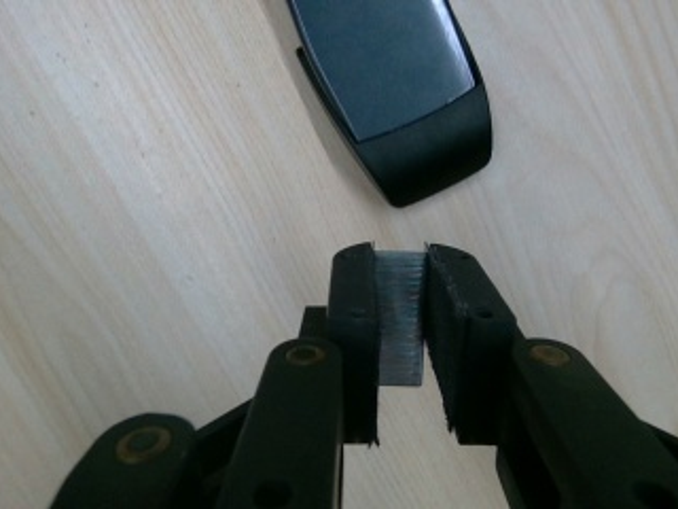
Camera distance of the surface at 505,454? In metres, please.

Estimated at 0.073 m.

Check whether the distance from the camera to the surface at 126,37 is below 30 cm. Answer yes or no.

yes

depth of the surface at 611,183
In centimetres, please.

Close to 16.9 cm.

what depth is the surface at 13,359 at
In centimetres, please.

17.5 cm from the camera.

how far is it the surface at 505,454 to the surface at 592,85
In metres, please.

The distance is about 0.146 m.

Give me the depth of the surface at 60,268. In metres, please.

Looks like 0.170 m.

